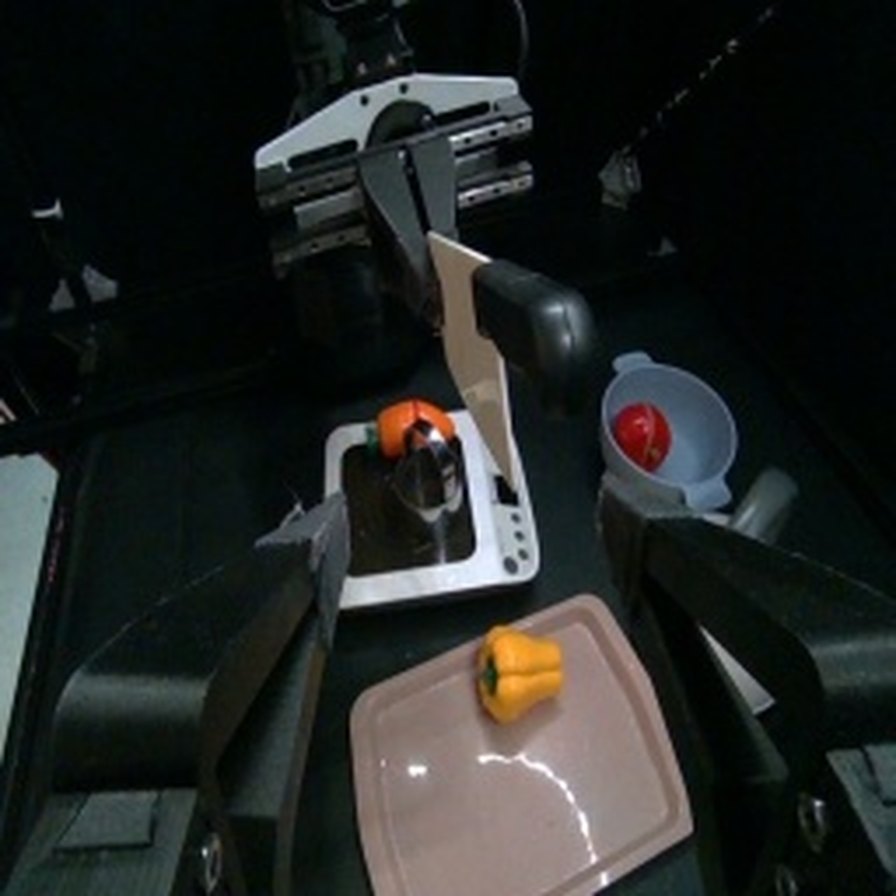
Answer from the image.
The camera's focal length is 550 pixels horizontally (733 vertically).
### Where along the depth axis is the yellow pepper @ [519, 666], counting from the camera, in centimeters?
Approx. 38.9 centimeters

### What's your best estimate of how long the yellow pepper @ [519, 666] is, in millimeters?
Approx. 62 millimeters

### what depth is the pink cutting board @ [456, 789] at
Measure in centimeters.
Approx. 38.3 centimeters

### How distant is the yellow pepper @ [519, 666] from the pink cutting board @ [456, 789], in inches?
Approx. 3.0 inches

